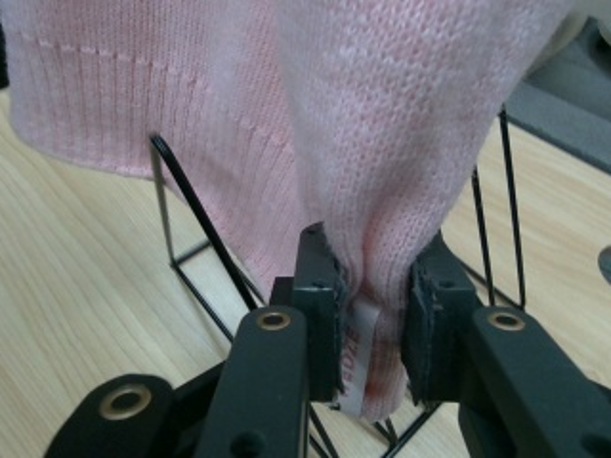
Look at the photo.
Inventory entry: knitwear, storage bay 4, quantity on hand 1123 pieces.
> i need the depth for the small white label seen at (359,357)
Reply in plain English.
Looks like 9.9 centimeters.
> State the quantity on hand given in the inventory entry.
1123 pieces
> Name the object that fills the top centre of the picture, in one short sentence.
It is a pink knitted garment.
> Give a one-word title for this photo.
Gripping
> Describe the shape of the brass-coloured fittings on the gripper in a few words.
Round rings with a central hole
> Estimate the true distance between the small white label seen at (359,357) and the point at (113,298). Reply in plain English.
Around 24.2 centimeters.
